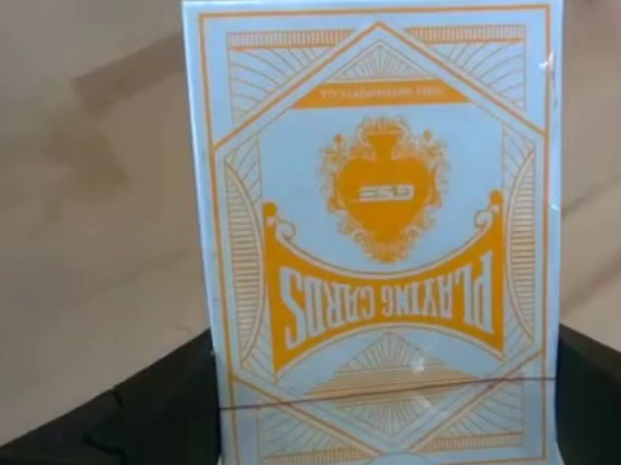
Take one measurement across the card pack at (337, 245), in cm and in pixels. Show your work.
Actual size ≈ 6.4 cm
Edge pixels: (202, 250), (557, 238)
Apparent size = √((557 − 202)² + (250 − 238)²) = 355 px
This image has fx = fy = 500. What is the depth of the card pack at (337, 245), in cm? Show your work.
Distance from the camera = focal length × actual size ÷ apparent size = 500 × 6.4 ÷ 355 = 9.0 cm
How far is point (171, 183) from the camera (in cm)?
16.8
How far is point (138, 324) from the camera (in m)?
0.170
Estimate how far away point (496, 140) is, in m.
0.089
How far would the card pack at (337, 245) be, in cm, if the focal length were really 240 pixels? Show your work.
Distance from the camera = focal length × actual size ÷ apparent size = 240 × 6.4 ÷ 355 = 4.3 cm
